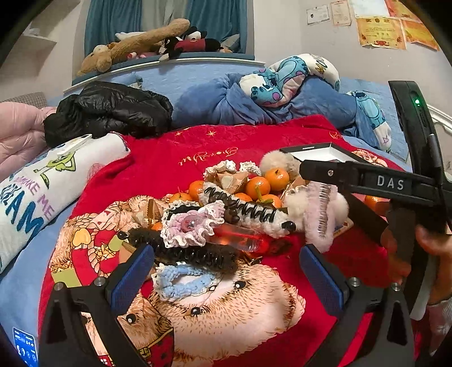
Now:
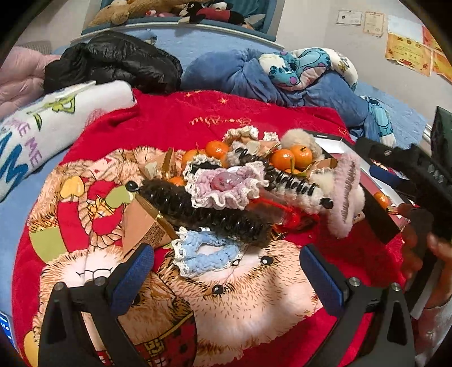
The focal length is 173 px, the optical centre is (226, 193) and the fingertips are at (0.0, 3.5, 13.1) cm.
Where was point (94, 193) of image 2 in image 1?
[99, 241]
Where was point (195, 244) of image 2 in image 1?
[170, 276]
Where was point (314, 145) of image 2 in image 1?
[293, 163]
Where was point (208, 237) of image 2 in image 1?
[186, 269]
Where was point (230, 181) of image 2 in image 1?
[195, 222]
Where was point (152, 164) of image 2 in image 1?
[140, 213]
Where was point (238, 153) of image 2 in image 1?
[207, 193]
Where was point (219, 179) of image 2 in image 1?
[185, 222]
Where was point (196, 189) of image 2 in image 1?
[167, 233]
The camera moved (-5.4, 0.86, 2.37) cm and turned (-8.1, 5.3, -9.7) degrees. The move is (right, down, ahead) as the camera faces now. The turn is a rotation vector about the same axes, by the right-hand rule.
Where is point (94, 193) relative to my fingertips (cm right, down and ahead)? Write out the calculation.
Same point in image 1: (99, 241)
Lens distortion: too large to triangulate
Depth by eye ≈ 14.8 cm
Right of the camera ≈ -14.3 cm
Down from the camera ≈ 0.0 cm
From the fingertips = (right, down, depth) − fingertips = (-14.3, 0.0, 14.8) − (0.0, 3.5, 13.1) = (-14.3, -3.5, 1.7) cm
Between the fingers? no
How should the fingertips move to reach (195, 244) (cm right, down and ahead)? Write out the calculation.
Same point in image 1: (170, 276)
Lens distortion: too large to triangulate
Depth by eye ≈ 12.5 cm
Right of the camera = (x − centre x) × depth / focal length = (195 − 226) × 12.5 / 173 = -2.2 cm
Down from the camera = (y − centre y) × depth / focal length = (244 − 193) × 12.5 / 173 = 3.7 cm
From the fingertips = (right, down, depth) − fingertips = (-2.2, 3.7, 12.5) − (0.0, 3.5, 13.1) = (-2.2, 0.2, -0.6) cm
Between the fingers? maybe
